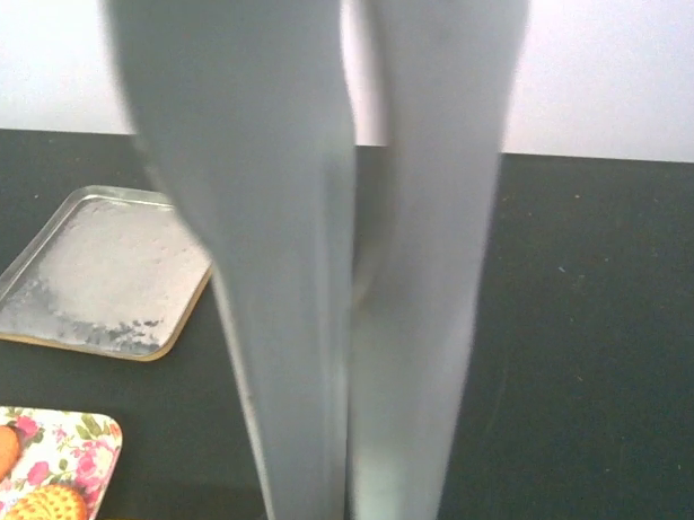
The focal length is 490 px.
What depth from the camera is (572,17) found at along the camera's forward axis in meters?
0.457

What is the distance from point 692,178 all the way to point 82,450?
61.3cm

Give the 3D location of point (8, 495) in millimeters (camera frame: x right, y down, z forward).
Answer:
(-217, 151, 306)

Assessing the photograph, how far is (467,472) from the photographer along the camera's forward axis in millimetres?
315

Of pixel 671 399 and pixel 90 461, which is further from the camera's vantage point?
pixel 671 399

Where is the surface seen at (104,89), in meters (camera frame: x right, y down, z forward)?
(-0.292, -0.205, 0.579)

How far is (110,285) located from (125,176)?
0.170 metres

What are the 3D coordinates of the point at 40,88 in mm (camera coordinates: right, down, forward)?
(-378, -211, 590)

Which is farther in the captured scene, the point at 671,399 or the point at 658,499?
the point at 671,399

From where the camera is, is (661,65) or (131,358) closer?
(131,358)

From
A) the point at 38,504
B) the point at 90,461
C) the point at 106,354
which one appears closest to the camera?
the point at 38,504

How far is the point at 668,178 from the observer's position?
516mm

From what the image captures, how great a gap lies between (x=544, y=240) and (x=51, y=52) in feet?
1.894

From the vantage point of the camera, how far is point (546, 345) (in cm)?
37.8

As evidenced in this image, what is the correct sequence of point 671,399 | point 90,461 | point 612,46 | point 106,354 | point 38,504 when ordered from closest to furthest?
point 38,504, point 90,461, point 671,399, point 106,354, point 612,46

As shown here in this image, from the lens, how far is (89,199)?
51.1cm

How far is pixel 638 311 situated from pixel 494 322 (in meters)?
0.118

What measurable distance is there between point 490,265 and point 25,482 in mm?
386

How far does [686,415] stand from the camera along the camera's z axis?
33.6cm

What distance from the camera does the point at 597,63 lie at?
0.485 metres

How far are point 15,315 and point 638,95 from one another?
62.8cm

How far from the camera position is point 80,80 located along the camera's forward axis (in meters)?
0.573

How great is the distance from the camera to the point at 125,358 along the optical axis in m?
0.376
